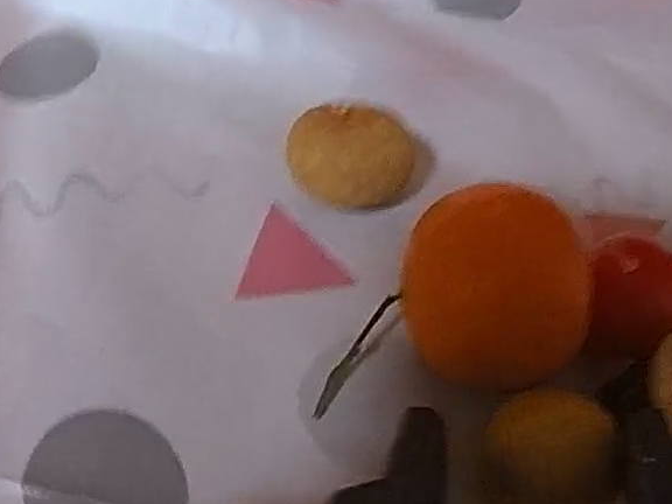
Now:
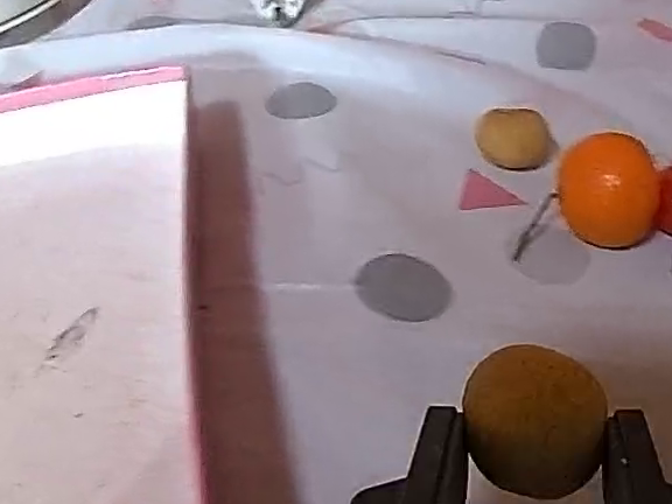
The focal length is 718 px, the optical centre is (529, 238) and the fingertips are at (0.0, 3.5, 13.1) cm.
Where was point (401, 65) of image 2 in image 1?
[215, 6]
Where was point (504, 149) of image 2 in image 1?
[330, 180]
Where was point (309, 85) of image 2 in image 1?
[68, 38]
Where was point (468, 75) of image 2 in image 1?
[311, 26]
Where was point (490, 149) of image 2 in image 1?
[308, 176]
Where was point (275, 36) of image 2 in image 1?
out of view
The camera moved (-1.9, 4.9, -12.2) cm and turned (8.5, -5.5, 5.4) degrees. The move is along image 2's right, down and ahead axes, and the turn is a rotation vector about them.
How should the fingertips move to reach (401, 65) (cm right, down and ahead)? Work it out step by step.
Match in image 1: (215, 6)
Lens distortion: too large to triangulate
Depth ≈ 32.2 cm
Right of the camera ≈ -5.9 cm
Down from the camera ≈ -8.0 cm
From the fingertips = (right, down, depth) − fingertips = (-5.9, -8.0, 32.2) − (0.0, 3.5, 13.1) = (-5.9, -11.5, 19.1) cm
Would closing now pinch that exact spot? no
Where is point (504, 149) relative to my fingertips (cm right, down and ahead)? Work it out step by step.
Match in image 1: (330, 180)
Lens distortion: small
Without the rotation = (330, 180) rotated by (-8.5, 5.5, -5.4) degrees = (403, 302)
Parallax in y = 302 − 149 = 153 px
Pixels from centre = 302 − 238 = 64 px
Depth = (focal length × move down − pixels from centre × move ahead) / parallax = (718 × 4.9 − 64 × (-12.2)) / 153 = (3518.2 − (-780.8)) / 153 = 4299 / 153 = 28.1 cm
Right of the camera = (x − centre x) × depth / focal length = (504 − 529) × 28.1 / 718 = -1.0 cm
Down from the camera = (y − centre y) × depth / focal length = (149 − 238) × 28.1 / 718 = -3.5 cm
From the fingertips = (right, down, depth) − fingertips = (-1.0, -3.5, 28.1) − (0.0, 3.5, 13.1) = (-1.0, -7.0, 15.0) cm
Would closing now pinch that exact spot? no
